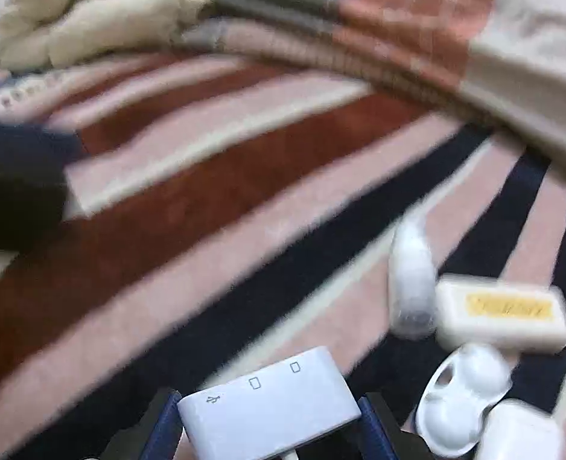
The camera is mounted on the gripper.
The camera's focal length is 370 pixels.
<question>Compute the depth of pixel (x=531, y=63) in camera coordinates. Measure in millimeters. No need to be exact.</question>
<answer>about 287 mm</answer>
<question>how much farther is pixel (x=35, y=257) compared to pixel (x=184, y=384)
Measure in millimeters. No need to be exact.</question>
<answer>about 48 mm</answer>
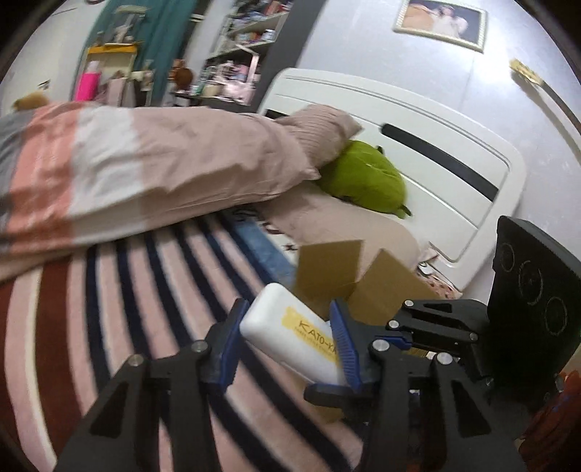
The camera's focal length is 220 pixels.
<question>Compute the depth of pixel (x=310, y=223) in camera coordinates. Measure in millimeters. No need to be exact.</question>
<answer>about 569 mm</answer>
